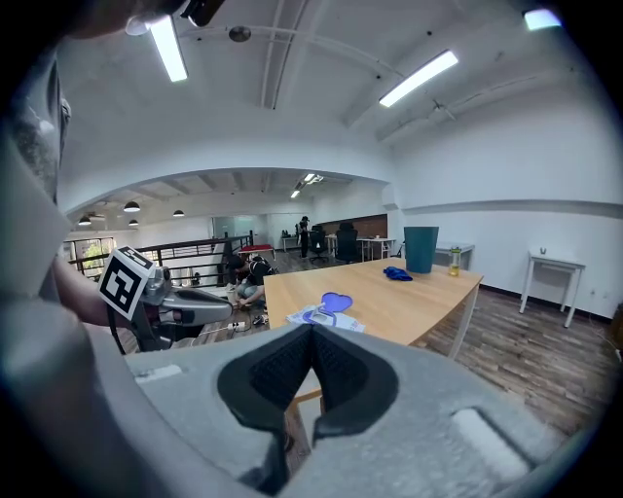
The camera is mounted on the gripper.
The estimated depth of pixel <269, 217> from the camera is 5.23 m.
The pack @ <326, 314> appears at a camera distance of 0.40 m.
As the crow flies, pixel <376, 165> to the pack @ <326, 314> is 3.49 m.
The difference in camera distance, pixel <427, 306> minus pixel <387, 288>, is -0.20 m.
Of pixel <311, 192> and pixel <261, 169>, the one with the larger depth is pixel <311, 192>.
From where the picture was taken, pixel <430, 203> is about 2.41 m away.
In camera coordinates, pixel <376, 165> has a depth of 2.87 m.
